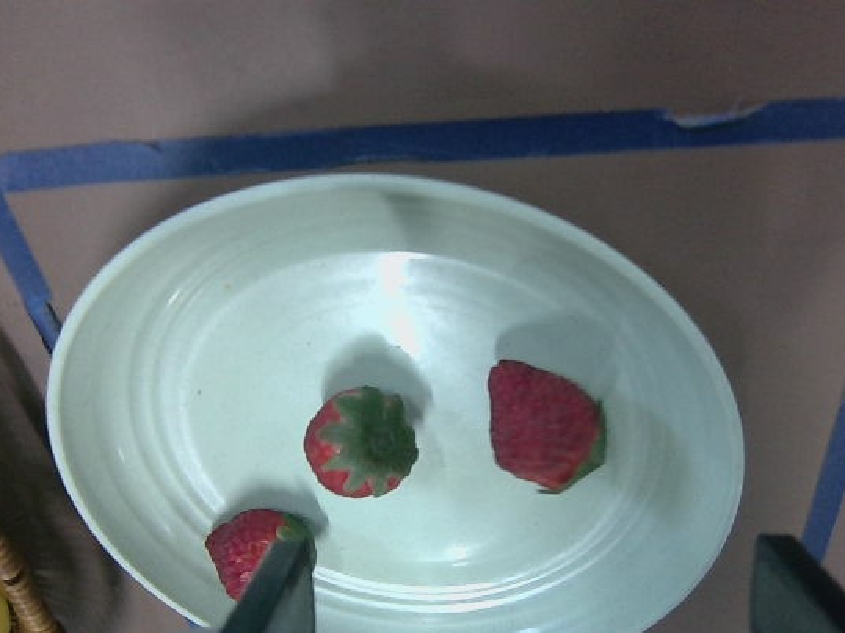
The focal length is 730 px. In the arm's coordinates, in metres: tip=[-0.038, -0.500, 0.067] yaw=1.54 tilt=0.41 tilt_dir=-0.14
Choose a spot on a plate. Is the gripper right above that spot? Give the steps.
Plate: at (185, 343)
Spot straight below the gripper: (531, 401)
Gap right in the picture ≈ -0.097 m
Gap up in the picture ≈ 0.015 m
Picture right, in the arm's axes = (cos(yaw), sin(yaw)) = (cos(1.54), sin(1.54)) = (0.031, 1.000)
Picture up, in the arm's axes = (-sin(yaw), cos(yaw)) = (-1.000, 0.031)
Move = gap right * picture right + gap up * picture up = -0.097 * (0.031, 1.000) + 0.015 * (-1.000, 0.031) = (-0.018, -0.097) m
New position = tip + move = (-0.038, -0.500) + (-0.018, -0.097) = (-0.056, -0.597) m
Distance to move = sqrt((-0.018)^2 + (-0.097)^2) = 0.099 m
Lined up (within 0.02 m)? 0.099 >= 0.02, so no
